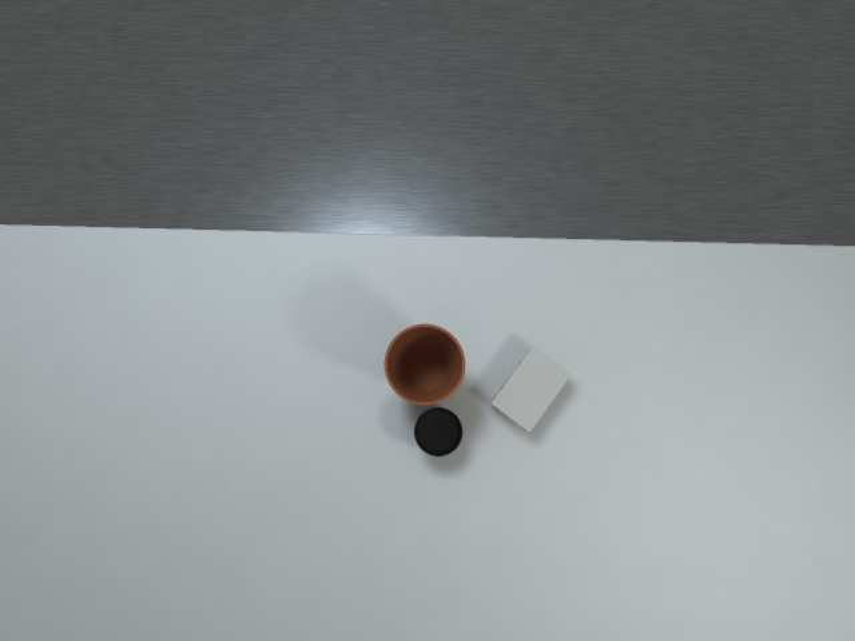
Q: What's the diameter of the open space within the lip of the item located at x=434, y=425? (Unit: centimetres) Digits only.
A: 5.0
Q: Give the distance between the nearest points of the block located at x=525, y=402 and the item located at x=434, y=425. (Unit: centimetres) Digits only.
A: 4.0
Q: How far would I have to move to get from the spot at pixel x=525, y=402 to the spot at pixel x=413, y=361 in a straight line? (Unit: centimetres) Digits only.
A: 13.6
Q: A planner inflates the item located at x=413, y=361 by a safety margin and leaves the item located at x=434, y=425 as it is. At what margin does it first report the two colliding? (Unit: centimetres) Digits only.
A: 1.1
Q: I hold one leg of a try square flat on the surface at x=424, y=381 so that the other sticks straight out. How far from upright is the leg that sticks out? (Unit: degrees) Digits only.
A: 0
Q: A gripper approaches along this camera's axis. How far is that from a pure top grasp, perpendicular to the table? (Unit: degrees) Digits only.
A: 6
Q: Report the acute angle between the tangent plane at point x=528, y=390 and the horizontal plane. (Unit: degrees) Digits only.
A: 0
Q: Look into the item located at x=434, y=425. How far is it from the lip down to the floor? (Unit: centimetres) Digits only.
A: 3.5
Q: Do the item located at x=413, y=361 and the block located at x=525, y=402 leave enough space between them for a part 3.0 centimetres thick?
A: Yes.
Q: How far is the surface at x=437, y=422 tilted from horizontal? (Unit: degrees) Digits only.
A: 0
